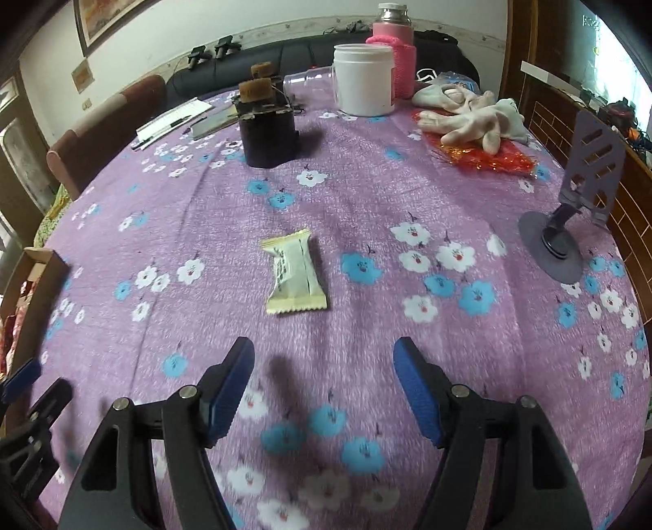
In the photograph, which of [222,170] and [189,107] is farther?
[189,107]

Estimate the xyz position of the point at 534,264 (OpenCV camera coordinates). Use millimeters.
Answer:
(165, -8, 146)

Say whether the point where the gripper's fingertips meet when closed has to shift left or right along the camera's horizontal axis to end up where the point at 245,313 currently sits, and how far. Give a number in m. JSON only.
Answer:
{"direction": "left", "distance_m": 0.051}

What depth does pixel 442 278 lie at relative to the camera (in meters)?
0.150

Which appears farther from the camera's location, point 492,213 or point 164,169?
point 164,169

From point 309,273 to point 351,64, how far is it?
0.931 feet

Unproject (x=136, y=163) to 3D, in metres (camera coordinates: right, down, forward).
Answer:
(-0.351, -0.206, 0.335)

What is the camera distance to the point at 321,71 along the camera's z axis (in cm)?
27.9

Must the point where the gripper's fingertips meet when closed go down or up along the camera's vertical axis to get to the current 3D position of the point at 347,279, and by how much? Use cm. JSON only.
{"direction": "up", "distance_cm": 3.4}

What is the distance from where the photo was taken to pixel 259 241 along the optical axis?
0.591 feet

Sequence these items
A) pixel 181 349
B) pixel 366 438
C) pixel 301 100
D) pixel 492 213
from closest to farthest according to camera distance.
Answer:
pixel 366 438, pixel 181 349, pixel 492 213, pixel 301 100

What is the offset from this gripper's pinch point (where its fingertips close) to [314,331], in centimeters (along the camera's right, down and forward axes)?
(-0.7, -0.4, 1.0)

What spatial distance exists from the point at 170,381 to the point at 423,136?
13.26 inches

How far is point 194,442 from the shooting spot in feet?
0.167

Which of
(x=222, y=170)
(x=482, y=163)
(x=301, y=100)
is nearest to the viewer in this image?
(x=482, y=163)

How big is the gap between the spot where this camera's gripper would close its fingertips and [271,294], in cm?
4.3

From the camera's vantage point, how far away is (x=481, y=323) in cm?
12.9

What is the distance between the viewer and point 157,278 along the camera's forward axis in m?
0.175

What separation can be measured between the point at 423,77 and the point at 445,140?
1.135 metres

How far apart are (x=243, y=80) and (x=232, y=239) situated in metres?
1.367

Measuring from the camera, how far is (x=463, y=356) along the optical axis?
120 millimetres

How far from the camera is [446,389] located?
0.242 feet

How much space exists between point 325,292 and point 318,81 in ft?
1.087

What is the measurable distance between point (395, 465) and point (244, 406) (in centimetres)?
8.6

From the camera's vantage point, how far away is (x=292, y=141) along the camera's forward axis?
0.745ft

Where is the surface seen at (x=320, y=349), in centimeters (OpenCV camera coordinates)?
(-0.2, 4.1, 13.3)

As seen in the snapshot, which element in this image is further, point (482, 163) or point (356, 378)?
point (482, 163)
